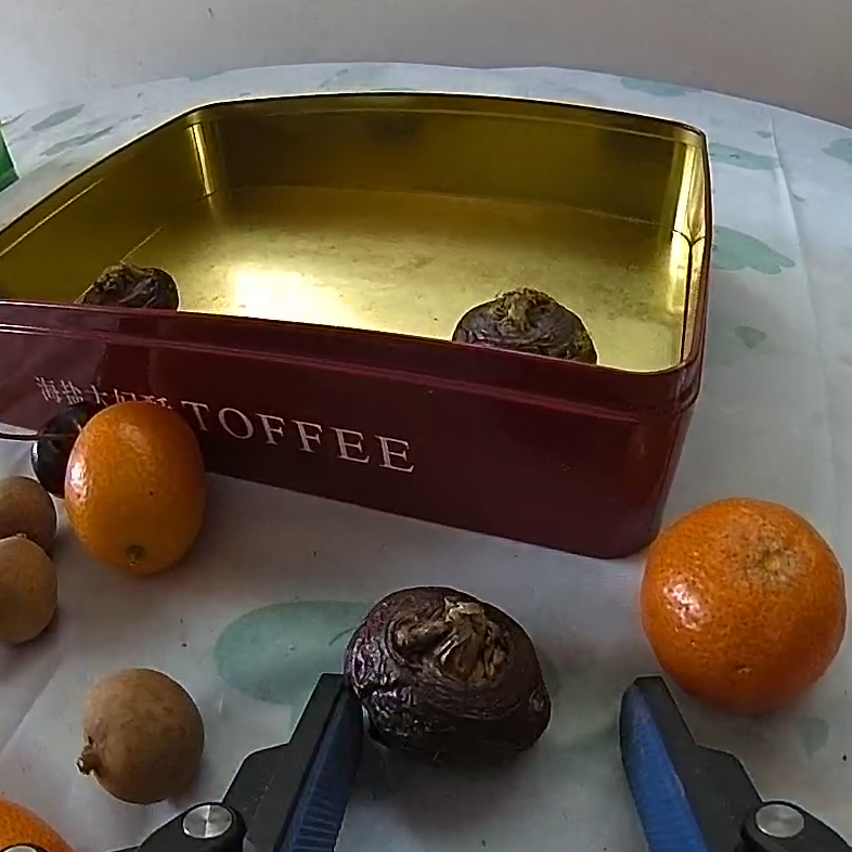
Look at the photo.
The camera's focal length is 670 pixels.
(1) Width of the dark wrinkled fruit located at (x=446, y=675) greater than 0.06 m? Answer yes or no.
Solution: no
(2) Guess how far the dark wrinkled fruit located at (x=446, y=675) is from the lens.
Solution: 0.108 m
